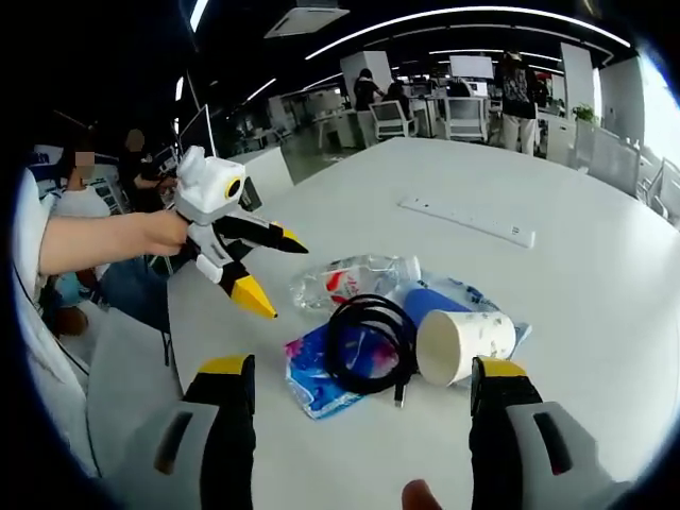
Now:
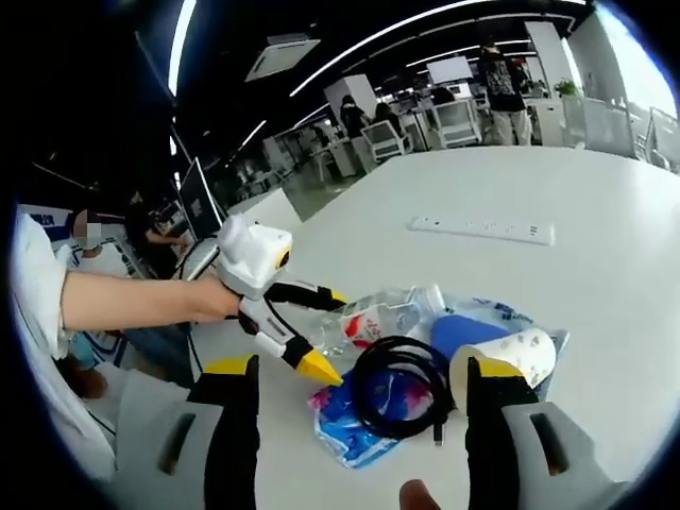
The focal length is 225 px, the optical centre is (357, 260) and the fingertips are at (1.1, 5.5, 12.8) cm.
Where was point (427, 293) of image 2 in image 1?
[407, 264]
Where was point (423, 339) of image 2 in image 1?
[397, 303]
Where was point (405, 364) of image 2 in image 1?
[378, 323]
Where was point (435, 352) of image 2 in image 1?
[405, 317]
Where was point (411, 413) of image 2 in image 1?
[377, 372]
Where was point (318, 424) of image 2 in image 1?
[289, 371]
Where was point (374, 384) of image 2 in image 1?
[346, 339]
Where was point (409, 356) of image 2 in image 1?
[382, 316]
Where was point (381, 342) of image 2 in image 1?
[358, 300]
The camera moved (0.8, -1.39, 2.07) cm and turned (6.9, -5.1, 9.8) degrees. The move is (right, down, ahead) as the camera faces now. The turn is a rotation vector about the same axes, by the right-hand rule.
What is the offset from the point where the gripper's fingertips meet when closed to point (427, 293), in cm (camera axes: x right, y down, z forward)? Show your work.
In image 1: (407, 264)
Lens distortion: too large to triangulate
Depth ≈ 22.9 cm
Right of the camera ≈ 7.4 cm
Down from the camera ≈ 3.6 cm
From the fingertips = (right, down, depth) - fingertips = (7.4, 3.6, 22.9) - (1.1, 5.5, 12.8) = (6.3, -1.9, 10.1) cm
Would closing now pinch that exact spot? no
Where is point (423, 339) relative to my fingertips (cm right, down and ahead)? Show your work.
In image 1: (397, 303)
Lens distortion: too large to triangulate
Depth ≈ 24.8 cm
Right of the camera ≈ 7.8 cm
Down from the camera ≈ 9.4 cm
From the fingertips = (right, down, depth) - fingertips = (7.8, 9.4, 24.8) - (1.1, 5.5, 12.8) = (6.7, 3.9, 12.0) cm
Would closing now pinch that exact spot? no
